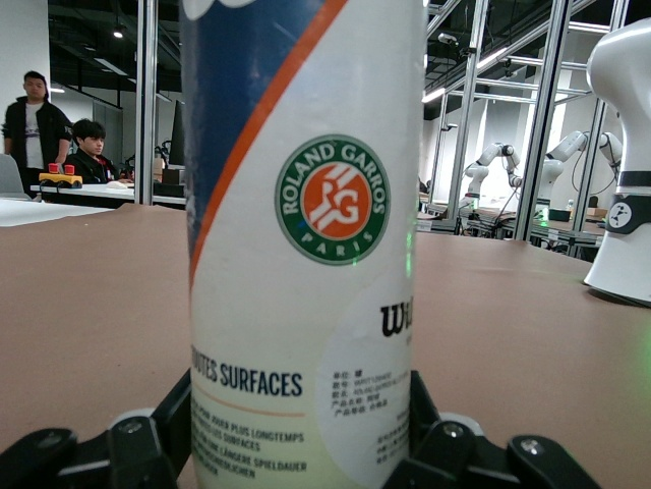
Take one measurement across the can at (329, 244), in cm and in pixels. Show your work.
Real size ≈ 6.0 cm
Edges: (189, 244), (412, 244)
Apparent size = 412 - 189 = 223 px
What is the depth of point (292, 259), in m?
0.095
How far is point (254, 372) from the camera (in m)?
0.100
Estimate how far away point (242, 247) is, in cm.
9.7
